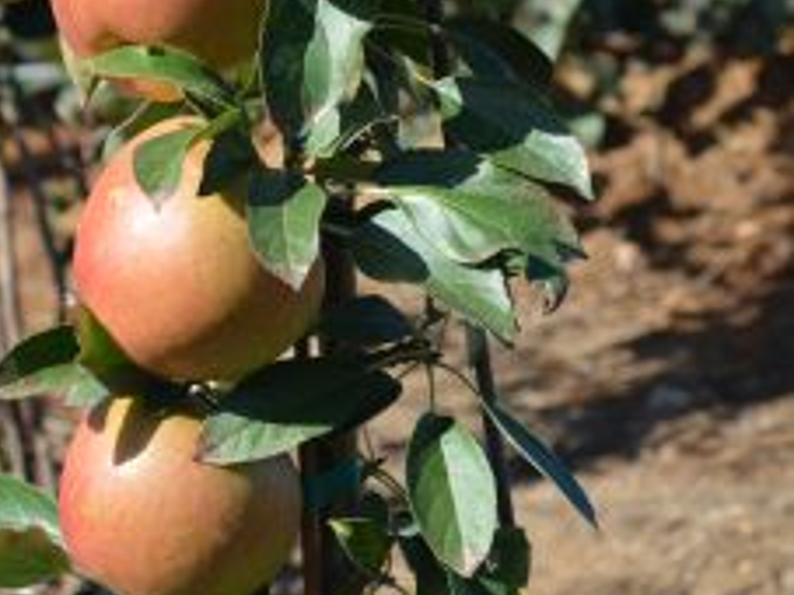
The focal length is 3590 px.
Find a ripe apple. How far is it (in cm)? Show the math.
Location: (183, 274)
Edge pixels: (96, 187), (274, 358)
Span in pixels = sqrt((274 - 96)^2 + (358 - 187)^2) = 247 px
Real span ≈ 7.7 cm
Distance from the camera = focal length * real span / span in pixels = 3590 * 7.7 / 247 = 111.9 cm
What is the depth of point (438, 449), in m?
1.15
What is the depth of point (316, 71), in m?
1.11
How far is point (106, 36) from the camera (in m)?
1.14
